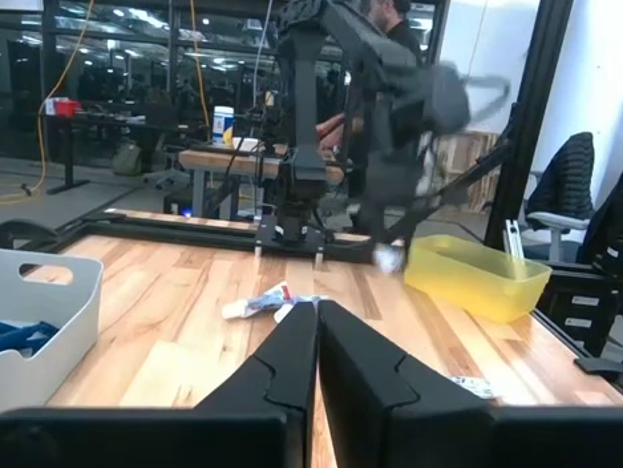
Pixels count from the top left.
what's the real distance pixel 311,307 to the yellow bin at 474,273
(Unit: m) I'd say 0.589 metres.
Give the depth of pixel 577,367 relative to the camera. (Unit: m) Somewhere near 0.543 metres.
Let me know the depth of pixel 311,307. (Unit: m) I'd estimate 0.101 metres.
Which one is deeper in the image, pixel 397,412 or pixel 318,92? Probably pixel 318,92.
Now find how far pixel 9,204 is from pixel 397,412. (Unit: m) Just about 4.051 metres.
Estimate the camera's range to pixel 449,104. (Unit: m) 0.487 metres, roughly.
Camera distance of the yellow bin at 474,273? (Unit: m) I'd estimate 0.640 metres.
